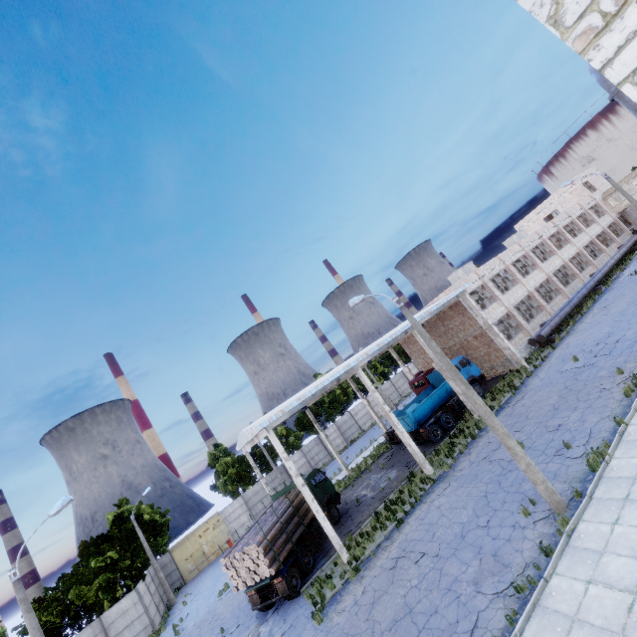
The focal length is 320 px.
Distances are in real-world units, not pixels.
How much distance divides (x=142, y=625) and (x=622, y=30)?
39.1m

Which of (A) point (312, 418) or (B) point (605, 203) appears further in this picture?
(B) point (605, 203)

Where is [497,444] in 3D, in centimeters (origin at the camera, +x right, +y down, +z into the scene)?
(973, 686, 1734)

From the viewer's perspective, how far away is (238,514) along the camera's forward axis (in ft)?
124

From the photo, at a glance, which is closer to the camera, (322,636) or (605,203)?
(322,636)

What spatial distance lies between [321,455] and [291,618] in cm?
2887

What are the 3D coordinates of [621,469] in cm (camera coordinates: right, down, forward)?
(1001, 498, 1052)

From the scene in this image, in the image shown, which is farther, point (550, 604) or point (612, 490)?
point (612, 490)

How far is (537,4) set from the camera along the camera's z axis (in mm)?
3342

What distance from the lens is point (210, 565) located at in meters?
34.2

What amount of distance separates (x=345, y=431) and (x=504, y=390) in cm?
2656

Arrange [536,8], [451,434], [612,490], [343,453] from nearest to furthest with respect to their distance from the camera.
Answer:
[536,8], [612,490], [451,434], [343,453]

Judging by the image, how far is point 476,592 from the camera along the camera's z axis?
32.2 ft

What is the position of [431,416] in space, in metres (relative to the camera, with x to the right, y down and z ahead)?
(8.80, 7.64, 24.81)

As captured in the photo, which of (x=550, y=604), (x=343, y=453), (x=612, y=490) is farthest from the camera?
(x=343, y=453)

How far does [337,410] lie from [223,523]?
70.9 feet

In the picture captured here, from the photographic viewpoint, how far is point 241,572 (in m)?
16.7

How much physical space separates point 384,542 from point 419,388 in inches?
732

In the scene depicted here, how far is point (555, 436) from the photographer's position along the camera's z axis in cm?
1462

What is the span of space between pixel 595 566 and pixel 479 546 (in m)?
3.97

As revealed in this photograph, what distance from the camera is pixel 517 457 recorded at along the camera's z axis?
10898 millimetres

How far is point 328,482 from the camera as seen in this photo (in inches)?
929

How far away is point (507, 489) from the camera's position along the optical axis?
1343cm
